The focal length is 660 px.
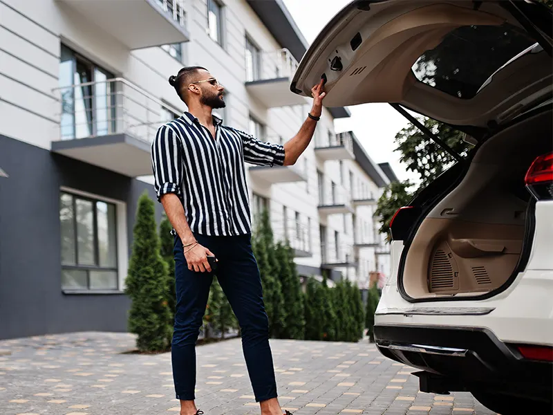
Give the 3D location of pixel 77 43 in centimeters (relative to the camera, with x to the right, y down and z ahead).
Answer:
(-362, -298, 1194)

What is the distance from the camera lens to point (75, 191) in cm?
1199

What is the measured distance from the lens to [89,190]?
12.3 meters

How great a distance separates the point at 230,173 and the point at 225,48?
16.3m

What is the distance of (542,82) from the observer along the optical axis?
3.39 meters

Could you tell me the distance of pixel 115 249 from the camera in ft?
43.9

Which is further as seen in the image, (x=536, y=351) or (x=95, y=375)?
(x=95, y=375)

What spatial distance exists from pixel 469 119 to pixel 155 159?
1.84 metres

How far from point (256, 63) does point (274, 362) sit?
16631 millimetres

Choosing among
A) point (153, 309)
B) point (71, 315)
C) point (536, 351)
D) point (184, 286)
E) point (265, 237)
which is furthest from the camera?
point (265, 237)

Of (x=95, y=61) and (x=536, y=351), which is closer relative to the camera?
(x=536, y=351)

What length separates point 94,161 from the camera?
482 inches

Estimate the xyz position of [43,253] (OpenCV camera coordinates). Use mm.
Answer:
(-3836, 756, 10812)

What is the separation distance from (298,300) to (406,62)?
10.9 metres

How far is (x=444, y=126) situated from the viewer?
21.0ft

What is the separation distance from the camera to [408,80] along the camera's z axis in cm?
373

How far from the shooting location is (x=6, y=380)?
5.80 meters

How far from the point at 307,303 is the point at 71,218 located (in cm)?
586

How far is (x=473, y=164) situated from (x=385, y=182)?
154 feet

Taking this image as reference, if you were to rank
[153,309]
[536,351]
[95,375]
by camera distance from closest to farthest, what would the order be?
1. [536,351]
2. [95,375]
3. [153,309]

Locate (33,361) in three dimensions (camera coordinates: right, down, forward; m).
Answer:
(-2.73, 1.73, 7.40)

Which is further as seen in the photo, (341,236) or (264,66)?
(341,236)

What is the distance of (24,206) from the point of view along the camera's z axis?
10484 mm
